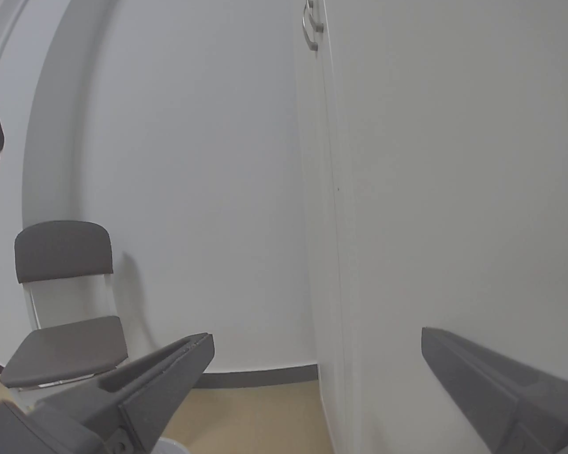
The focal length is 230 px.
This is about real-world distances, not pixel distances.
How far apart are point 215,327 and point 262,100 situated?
3.061 ft

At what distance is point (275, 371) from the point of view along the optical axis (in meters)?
0.906

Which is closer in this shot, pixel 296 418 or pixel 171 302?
pixel 296 418

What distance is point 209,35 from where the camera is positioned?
81.4 centimetres

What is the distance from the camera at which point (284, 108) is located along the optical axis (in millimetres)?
838

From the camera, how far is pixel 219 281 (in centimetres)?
87.9

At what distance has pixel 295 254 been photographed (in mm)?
871

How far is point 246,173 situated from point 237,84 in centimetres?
37.6

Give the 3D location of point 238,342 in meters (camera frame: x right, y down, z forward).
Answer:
(-0.200, 0.479, 0.893)

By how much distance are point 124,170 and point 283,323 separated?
0.915 metres

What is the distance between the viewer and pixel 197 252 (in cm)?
87.3

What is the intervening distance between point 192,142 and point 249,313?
0.711 m

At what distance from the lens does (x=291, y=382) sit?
90.9cm

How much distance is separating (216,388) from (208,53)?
1.481m

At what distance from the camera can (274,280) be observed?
0.878 meters

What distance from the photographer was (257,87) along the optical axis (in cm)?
83.3

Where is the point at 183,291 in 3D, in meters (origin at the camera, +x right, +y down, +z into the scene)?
(-0.412, 0.258, 0.882)

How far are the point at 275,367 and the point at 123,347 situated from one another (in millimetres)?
614

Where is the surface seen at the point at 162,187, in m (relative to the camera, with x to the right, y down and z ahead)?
(-0.491, -0.156, 0.859)
